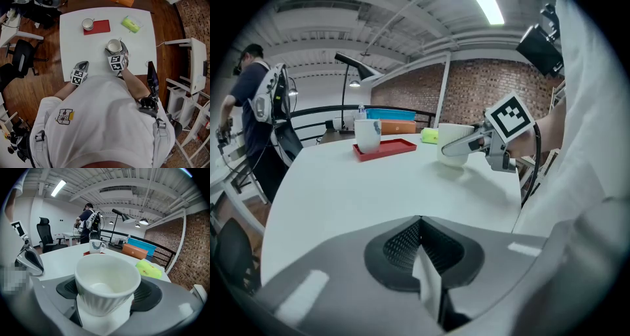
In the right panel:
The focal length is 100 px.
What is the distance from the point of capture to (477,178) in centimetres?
25.0

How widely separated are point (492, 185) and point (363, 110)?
47.27 inches

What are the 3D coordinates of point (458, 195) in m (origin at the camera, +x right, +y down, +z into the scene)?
(0.074, 0.056, 0.184)

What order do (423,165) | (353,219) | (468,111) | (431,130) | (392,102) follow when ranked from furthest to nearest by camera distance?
1. (392,102)
2. (468,111)
3. (431,130)
4. (423,165)
5. (353,219)

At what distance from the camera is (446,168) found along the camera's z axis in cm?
27.7

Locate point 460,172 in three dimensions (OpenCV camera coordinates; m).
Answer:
(0.115, 0.015, 0.266)

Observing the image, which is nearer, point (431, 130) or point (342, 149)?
point (342, 149)

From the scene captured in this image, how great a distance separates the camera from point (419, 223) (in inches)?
3.80

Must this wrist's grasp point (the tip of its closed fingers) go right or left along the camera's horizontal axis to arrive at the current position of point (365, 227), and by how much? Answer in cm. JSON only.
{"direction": "left", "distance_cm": 7.8}

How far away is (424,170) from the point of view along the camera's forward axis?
25.1cm

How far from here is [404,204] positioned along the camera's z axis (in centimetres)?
15.1

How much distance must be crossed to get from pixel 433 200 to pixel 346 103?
20.250 ft

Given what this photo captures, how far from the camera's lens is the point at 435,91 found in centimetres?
216.4

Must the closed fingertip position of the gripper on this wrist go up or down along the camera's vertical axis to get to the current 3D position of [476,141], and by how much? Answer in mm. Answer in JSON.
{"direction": "up", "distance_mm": 104}

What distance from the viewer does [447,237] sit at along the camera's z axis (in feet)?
0.21

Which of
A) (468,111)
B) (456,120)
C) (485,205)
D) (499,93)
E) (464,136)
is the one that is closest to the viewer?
(485,205)

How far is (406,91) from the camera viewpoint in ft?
9.44

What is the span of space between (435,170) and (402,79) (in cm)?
424.1

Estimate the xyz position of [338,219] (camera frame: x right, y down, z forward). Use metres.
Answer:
(-0.113, 0.071, 0.105)

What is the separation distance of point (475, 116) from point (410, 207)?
7.345 ft

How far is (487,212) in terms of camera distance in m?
0.15

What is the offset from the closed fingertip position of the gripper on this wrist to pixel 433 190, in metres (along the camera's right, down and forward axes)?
(0.018, -0.008, 0.079)

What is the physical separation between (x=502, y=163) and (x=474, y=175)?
0.09m

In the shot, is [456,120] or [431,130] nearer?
[431,130]

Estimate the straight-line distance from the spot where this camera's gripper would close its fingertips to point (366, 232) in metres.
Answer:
0.09

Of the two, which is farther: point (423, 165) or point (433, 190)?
point (423, 165)

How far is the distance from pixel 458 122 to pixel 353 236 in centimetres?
240.9
